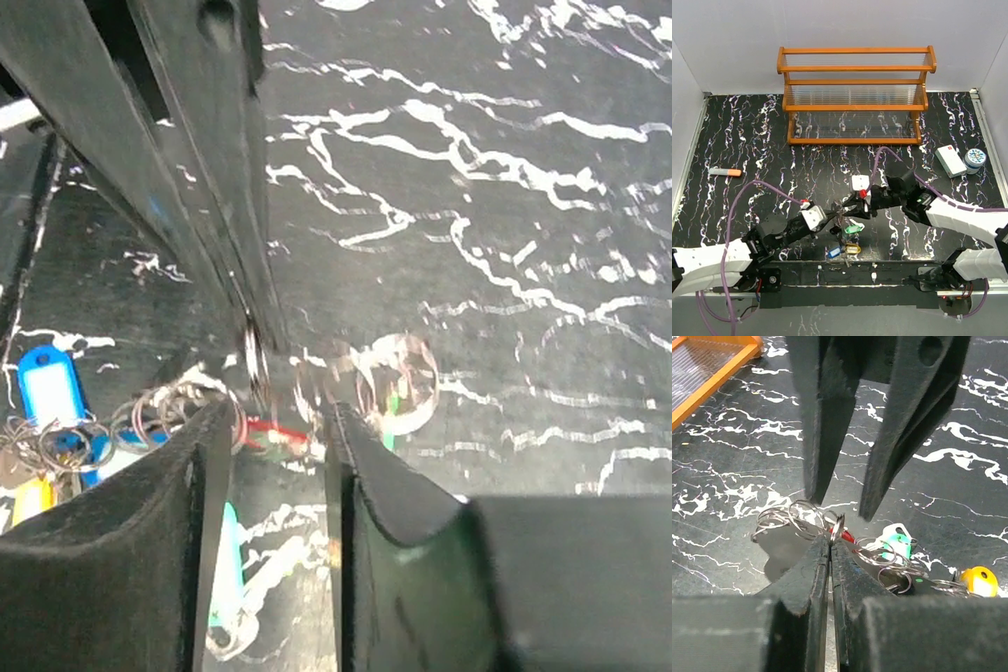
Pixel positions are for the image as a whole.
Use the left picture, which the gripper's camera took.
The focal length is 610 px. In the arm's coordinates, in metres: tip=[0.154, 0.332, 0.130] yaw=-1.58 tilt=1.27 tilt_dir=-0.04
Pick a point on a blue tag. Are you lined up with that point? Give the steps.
Blue tag: pixel (45, 387)
Where the gripper would land if lowered straight down: (257, 490)
Offset right in the image ≈ -0.090 m
Offset up in the image ≈ 0.040 m
Image right, in the arm's axes = (cos(yaw), sin(yaw)) = (cos(-1.58), sin(-1.58)) = (-0.009, -1.000)
Image up, in the arm's axes = (-sin(yaw), cos(yaw)) = (1.000, -0.009)
Move = offset right × image right + offset up × image up = -0.090 × (-0.009, -1.000) + 0.040 × (1.000, -0.009) = (0.041, 0.090) m
Goal = tip + move = (0.154, 0.332) + (0.041, 0.090) = (0.195, 0.422) m
Distance to move = √(0.041² + 0.090²) = 0.099 m
Lined up (within 0.02 m)? 0.099 ≥ 0.02, so no
